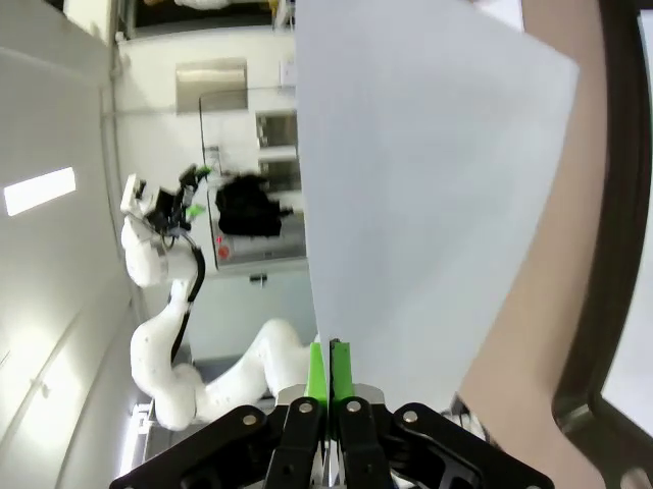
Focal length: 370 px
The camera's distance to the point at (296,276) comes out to 4.7 metres.
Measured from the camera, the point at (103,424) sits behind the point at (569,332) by 2.4 metres.
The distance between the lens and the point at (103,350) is 3.1 metres.
